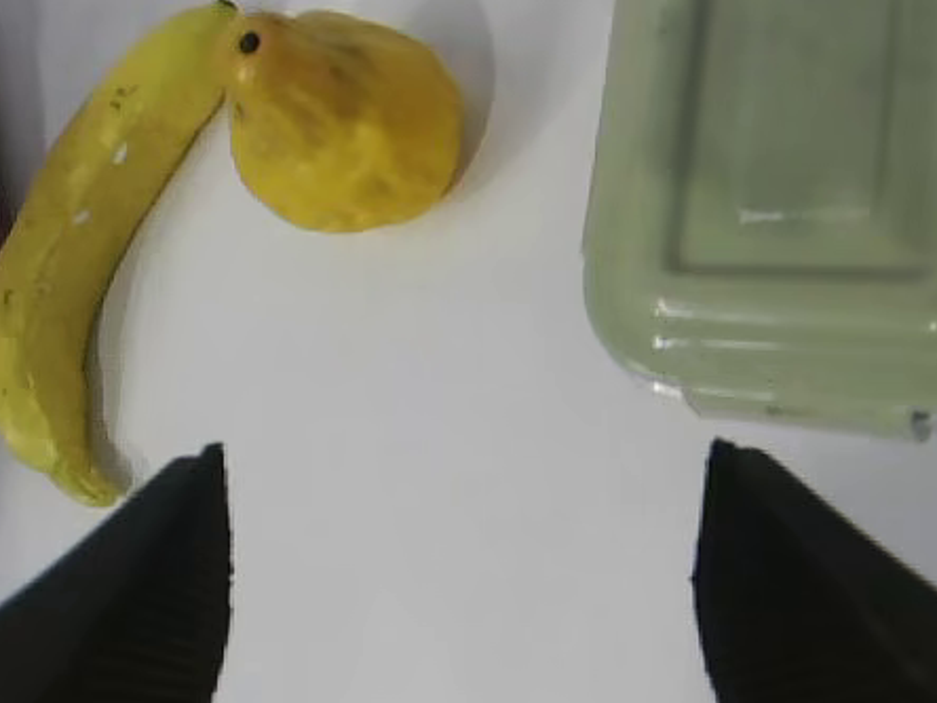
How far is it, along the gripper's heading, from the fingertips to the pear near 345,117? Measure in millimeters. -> roughly 192 millimetres
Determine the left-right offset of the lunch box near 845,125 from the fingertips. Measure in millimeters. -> 81 millimetres right
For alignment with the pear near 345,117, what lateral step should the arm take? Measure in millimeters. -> 29 millimetres left
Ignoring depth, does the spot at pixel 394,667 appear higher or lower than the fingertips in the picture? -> lower
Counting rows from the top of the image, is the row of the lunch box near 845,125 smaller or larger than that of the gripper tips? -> smaller
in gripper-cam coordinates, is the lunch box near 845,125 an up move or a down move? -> up
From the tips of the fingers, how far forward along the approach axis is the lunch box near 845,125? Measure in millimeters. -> roughly 106 millimetres
